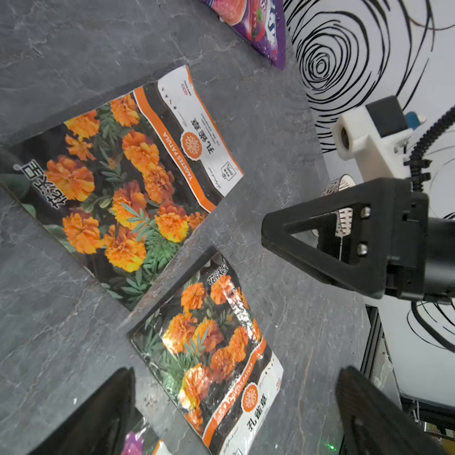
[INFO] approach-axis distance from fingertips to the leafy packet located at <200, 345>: 91 millimeters
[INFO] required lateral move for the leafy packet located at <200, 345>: left
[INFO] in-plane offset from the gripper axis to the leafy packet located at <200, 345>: 29 millimeters left; 94 millimeters down
